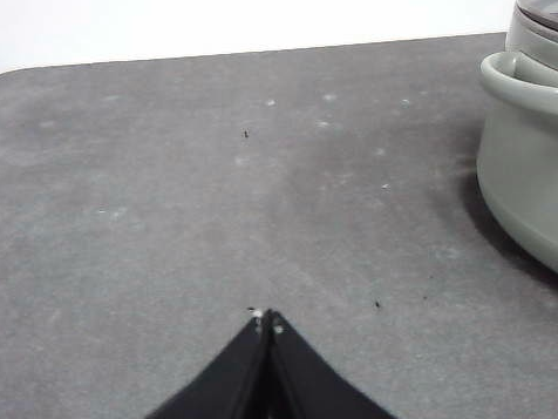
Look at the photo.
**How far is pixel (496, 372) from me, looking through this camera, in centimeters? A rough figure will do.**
Approximately 27 cm.

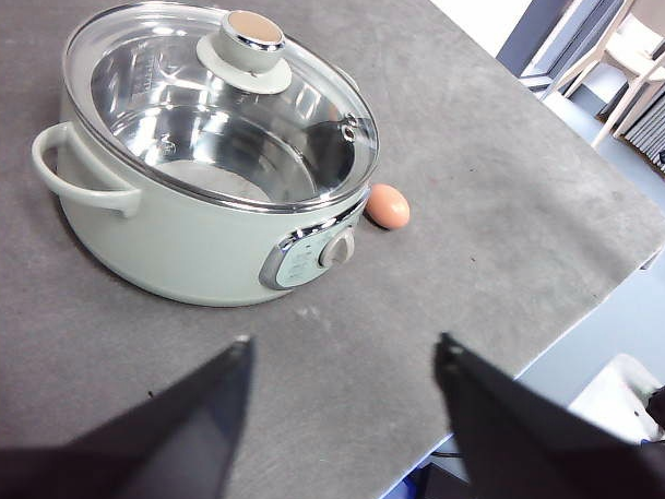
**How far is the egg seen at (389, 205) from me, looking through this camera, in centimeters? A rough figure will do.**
Approximately 55 cm.

